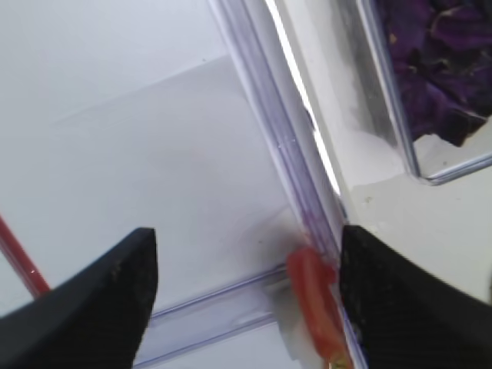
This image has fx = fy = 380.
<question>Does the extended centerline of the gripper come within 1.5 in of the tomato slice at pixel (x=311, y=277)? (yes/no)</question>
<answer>No.</answer>
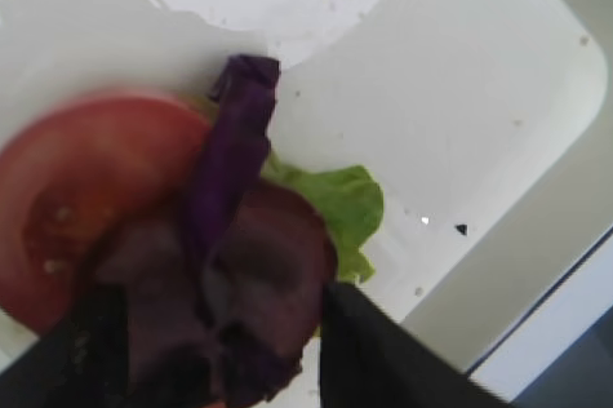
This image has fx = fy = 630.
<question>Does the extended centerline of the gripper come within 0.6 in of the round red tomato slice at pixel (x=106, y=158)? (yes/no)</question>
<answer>No.</answer>
